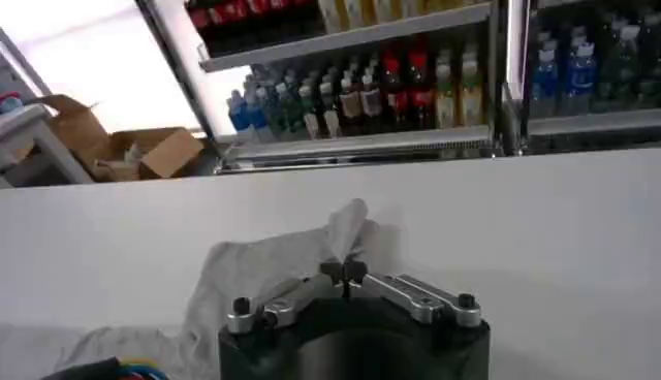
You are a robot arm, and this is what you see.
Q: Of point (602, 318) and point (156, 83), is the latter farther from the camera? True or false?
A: True
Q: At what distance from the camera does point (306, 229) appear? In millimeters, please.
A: 262 millimeters
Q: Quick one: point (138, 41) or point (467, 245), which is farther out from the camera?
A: Point (138, 41)
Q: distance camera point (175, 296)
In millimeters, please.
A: 245 millimeters
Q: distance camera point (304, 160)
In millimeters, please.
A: 1194 millimeters
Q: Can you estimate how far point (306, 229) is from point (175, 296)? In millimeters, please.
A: 106 millimeters
